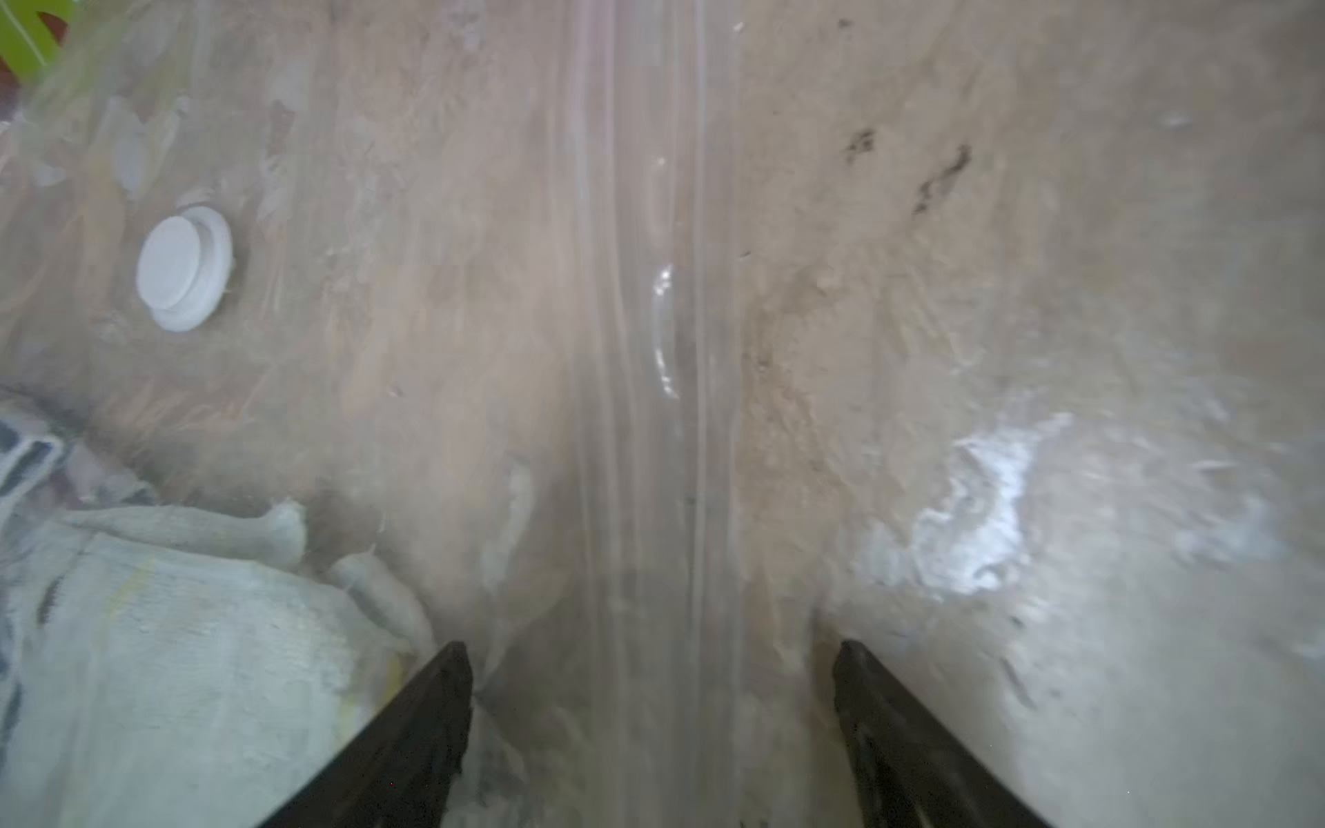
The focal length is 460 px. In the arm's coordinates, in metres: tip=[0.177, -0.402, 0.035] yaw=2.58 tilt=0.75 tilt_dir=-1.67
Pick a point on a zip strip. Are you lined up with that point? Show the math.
Zip strip: pixel (646, 344)
Where the gripper would land if it went straight down: (696, 637)
Error right in the picture ≈ -0.012 m
Error up in the picture ≈ 0.073 m
Picture right, in the arm's axes = (cos(yaw), sin(yaw)) = (cos(2.58), sin(2.58)) = (-0.846, 0.533)
Picture up, in the arm's axes = (-sin(yaw), cos(yaw)) = (-0.533, -0.846)
Move = error right * picture right + error up * picture up = -0.012 * (-0.846, 0.533) + 0.073 * (-0.533, -0.846) = (-0.029, -0.068) m
Goal = tip + move = (0.177, -0.402) + (-0.029, -0.068) = (0.148, -0.470) m
Length of the move = sqrt((-0.029)^2 + (-0.068)^2) = 0.074 m
Lined up (within 0.02 m)? 0.074 >= 0.02, so no
